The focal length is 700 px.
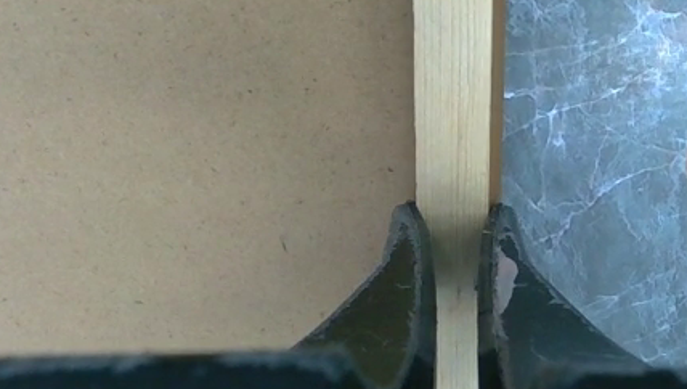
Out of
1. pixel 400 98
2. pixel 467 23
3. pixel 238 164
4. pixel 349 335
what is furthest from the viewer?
pixel 238 164

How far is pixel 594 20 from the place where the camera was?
0.180 m

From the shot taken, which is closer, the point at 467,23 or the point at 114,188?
the point at 467,23

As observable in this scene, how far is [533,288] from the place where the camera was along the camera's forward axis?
3.77 inches

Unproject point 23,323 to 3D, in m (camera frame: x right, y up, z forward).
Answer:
(-0.096, -0.039, 0.237)

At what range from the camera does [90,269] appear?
0.720ft

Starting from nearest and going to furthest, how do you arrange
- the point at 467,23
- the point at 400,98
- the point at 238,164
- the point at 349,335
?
the point at 349,335 < the point at 467,23 < the point at 400,98 < the point at 238,164

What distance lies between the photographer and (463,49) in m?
0.123

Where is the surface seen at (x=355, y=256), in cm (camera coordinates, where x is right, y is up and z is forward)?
(0.4, -1.6, 18.9)

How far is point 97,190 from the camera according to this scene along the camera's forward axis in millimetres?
208

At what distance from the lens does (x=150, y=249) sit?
0.690 feet

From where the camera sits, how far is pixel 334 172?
18.2 cm

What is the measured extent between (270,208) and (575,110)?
0.293ft

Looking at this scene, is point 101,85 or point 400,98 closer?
point 400,98

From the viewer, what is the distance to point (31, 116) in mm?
206

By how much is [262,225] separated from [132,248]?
41mm

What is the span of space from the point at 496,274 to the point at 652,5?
0.113m

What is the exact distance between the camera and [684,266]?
0.204 metres

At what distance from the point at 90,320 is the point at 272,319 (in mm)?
59

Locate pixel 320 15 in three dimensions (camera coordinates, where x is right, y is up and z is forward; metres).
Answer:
(-0.005, 0.043, 0.167)

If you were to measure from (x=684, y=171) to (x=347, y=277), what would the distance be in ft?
0.337

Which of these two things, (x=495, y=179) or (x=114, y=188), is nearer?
(x=495, y=179)
